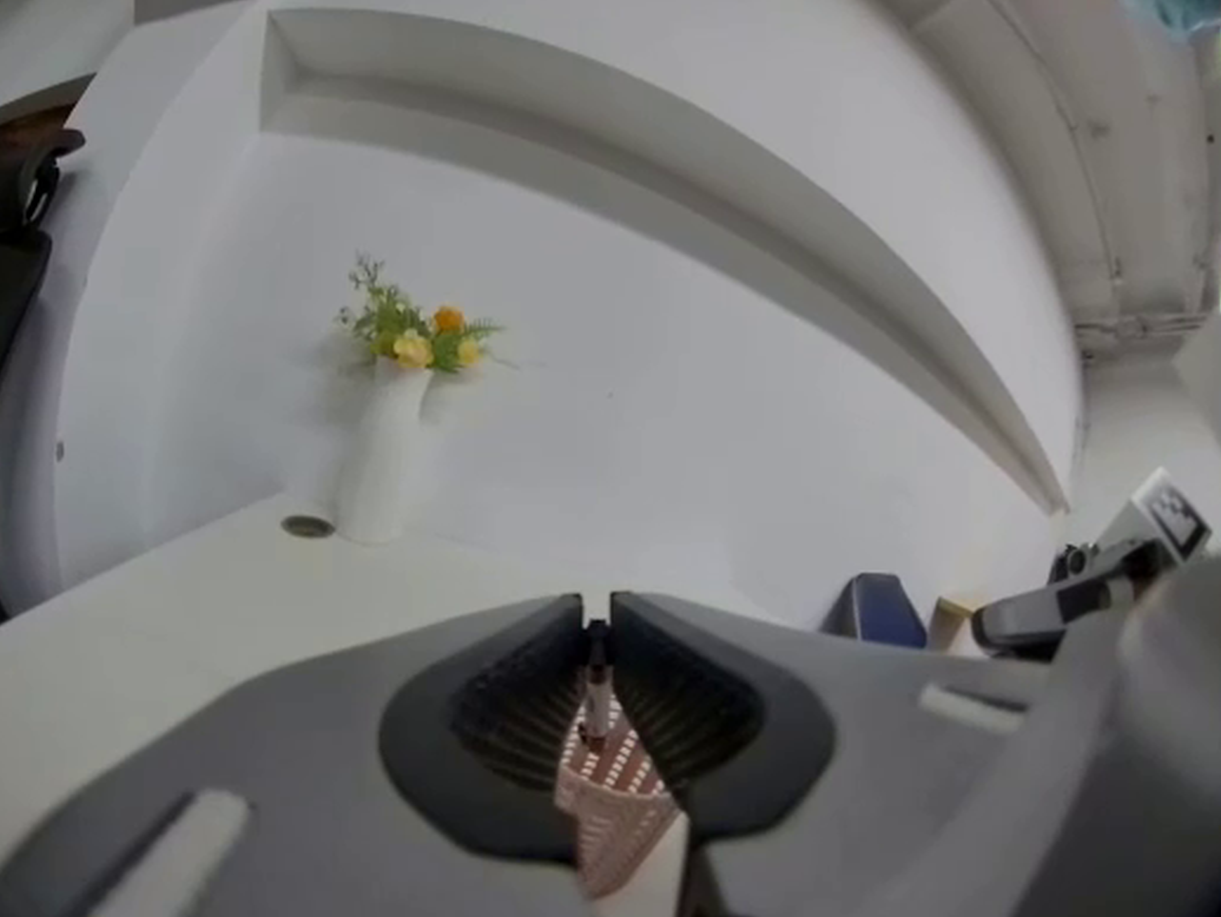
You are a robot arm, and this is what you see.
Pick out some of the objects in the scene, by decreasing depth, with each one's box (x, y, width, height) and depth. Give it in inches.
- white vase: [335, 358, 96, 187], 16.1 in
- yellow flower bouquet: [337, 255, 165, 120], 15.7 in

